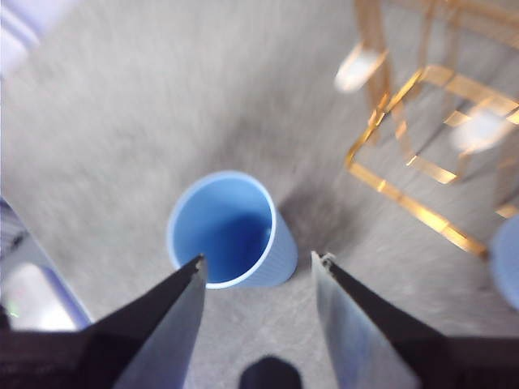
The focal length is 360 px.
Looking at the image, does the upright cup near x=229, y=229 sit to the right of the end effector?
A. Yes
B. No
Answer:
B. No
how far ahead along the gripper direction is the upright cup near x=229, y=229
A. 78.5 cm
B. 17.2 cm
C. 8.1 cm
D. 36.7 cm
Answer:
B. 17.2 cm
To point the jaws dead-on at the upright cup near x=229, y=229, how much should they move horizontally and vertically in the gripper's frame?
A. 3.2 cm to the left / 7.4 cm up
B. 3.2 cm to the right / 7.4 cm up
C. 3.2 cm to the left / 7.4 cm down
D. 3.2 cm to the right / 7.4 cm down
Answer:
C. 3.2 cm to the left / 7.4 cm down
